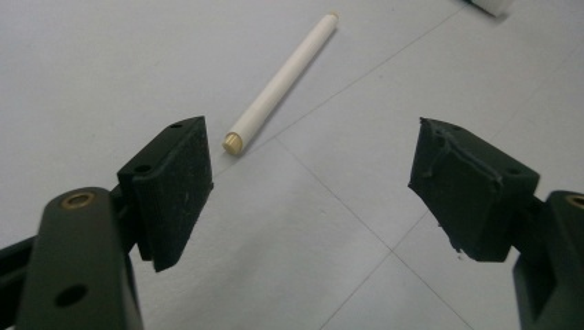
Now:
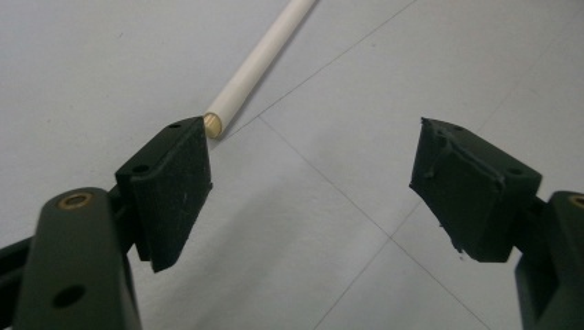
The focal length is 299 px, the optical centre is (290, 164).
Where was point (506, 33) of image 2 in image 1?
[504, 68]
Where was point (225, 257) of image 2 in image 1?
[240, 261]
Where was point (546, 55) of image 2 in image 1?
[542, 89]
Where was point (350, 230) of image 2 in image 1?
[355, 242]
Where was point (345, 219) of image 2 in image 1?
[350, 232]
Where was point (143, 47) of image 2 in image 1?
[176, 74]
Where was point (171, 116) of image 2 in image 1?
hidden
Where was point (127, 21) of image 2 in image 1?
[163, 51]
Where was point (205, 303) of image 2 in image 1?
[221, 301]
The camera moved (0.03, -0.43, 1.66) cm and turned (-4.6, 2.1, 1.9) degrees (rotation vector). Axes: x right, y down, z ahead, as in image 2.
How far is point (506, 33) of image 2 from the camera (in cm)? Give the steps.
In image 1: (504, 68)
Lens distortion: small
Corrected for the turn = (504, 68) rotated by (4.6, -2.1, -1.9) degrees = (490, 37)
Disparity in x = 490 - 506 = -16 px
Pixels from centre = 490 - 290 = 200 px
Depth = (focal length * move right - pixels from centre * move ahead) / disparity = (299 * 0.03 - 200 * 1.66) / (-16) = (8.97 - 332) / (-16) = -323.03 / (-16) = 20.2 cm
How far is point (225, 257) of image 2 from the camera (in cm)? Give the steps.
In image 1: (240, 261)
Lens distortion: small
Corrected for the turn = (240, 261) rotated by (4.6, -2.1, -1.9) degrees = (233, 237)
Disparity in y = 237 - 257 = -20 px
Pixels from centre = 237 - 164 = 73 px
Depth = (focal length * move down - pixels from centre * move ahead) / disparity = (299 * (-0.43) - 73 * 1.66) / (-20) = (-128.57 - 121.18) / (-20) = -249.75 / (-20) = 12.5 cm
